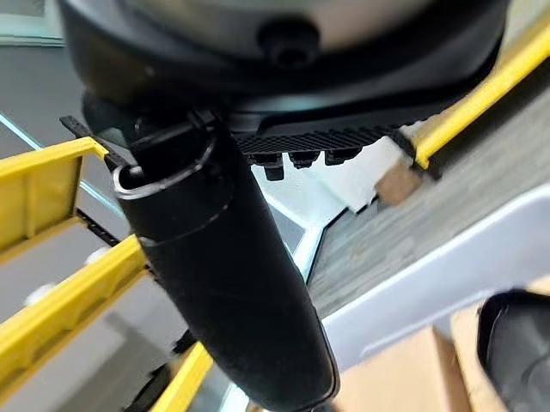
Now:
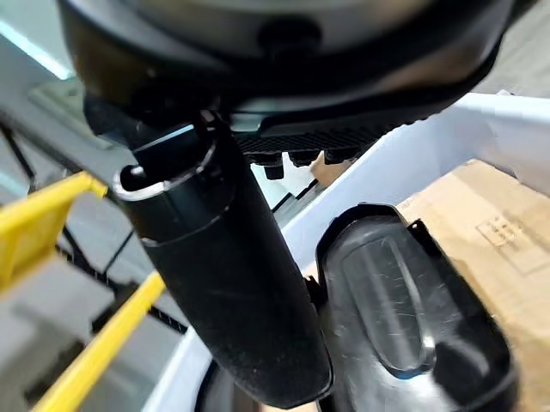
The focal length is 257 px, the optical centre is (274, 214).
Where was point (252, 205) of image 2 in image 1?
on the gripper
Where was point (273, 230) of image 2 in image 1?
on the gripper
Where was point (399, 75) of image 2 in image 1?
on the gripper
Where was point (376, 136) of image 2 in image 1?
on the gripper
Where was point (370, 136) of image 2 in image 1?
on the gripper
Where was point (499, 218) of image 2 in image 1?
out of view
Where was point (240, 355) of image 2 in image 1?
on the gripper
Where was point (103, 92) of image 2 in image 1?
on the gripper
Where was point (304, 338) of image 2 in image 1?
on the gripper
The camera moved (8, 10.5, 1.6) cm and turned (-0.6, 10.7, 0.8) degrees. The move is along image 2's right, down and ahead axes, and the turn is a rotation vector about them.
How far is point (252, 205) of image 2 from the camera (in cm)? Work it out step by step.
Same point in image 1: it moves with the camera, so can't triangulate
Estimated depth ~ 5.9 cm
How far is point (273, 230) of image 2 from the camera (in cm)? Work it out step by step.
Same point in image 1: it moves with the camera, so can't triangulate
Estimated depth ~ 6.4 cm
